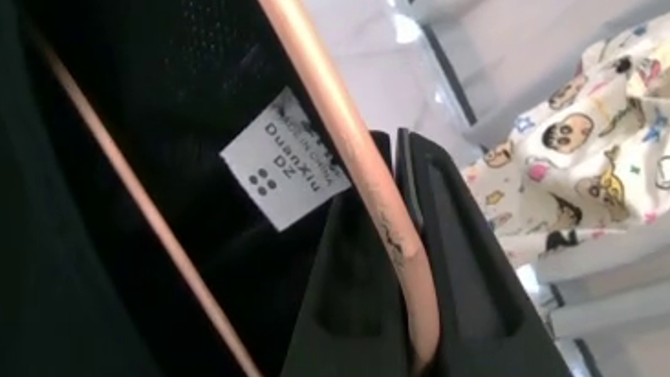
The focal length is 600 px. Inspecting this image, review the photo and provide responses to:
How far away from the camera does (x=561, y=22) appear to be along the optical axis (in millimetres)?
1372

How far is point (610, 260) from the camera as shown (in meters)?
1.379

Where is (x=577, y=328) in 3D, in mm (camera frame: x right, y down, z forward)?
(586, 338, 1436)

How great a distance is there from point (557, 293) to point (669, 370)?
30.1 centimetres

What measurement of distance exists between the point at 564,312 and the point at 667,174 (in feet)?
3.784

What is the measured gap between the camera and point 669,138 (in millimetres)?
416

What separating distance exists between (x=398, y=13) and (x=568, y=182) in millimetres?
1276

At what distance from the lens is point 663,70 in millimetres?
503

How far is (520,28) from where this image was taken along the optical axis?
4.794ft

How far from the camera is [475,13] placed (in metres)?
1.562

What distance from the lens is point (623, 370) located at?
1450mm

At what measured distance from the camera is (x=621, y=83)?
0.528 metres

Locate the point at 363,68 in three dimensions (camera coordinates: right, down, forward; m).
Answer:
(0.072, -0.312, 1.528)

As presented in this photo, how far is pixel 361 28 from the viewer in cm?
157.8

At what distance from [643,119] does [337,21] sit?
3.879 feet

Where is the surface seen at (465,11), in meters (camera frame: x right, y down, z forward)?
(0.351, -0.478, 1.580)
